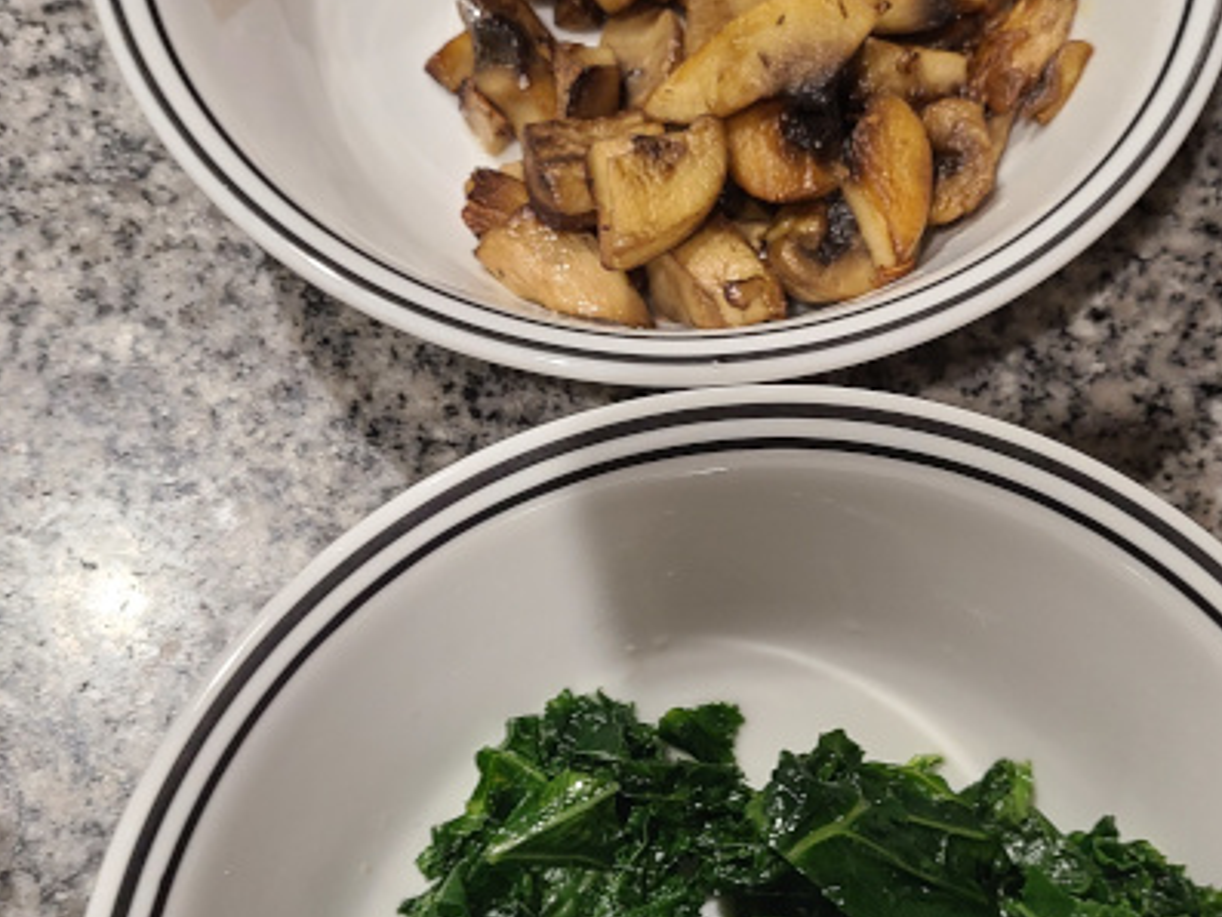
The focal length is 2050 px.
range the browned mushroom slice at 767,53 to the surface at 389,610:
10 cm
depth at the sauteed mushroom at 743,53:
29 cm
the surface at 426,124-the surface at 389,610 closer to camera:
The surface at 389,610
distance between the bowl rim at 660,346 and the sauteed mushroom at 743,53:
5 cm
measured depth of the browned mushroom slice at 767,53:
29 cm
the bowl rim at 660,346 observed depth:
27 cm
depth at the surface at 235,570:
31 cm
3D distance between the surface at 235,570 and the surface at 195,780:
6 cm
